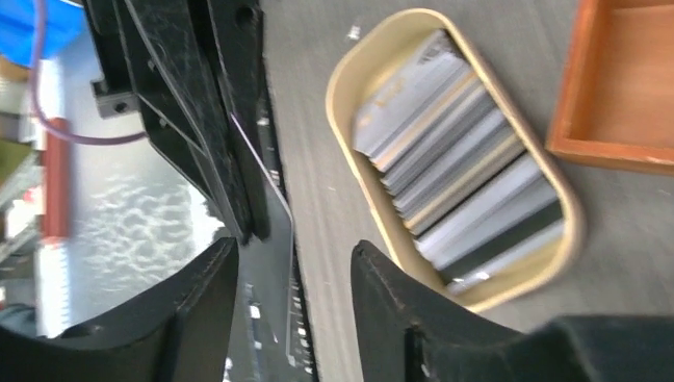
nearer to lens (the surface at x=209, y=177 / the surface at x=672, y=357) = surface at x=672, y=357
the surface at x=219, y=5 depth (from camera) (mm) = 154
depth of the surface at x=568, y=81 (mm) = 228
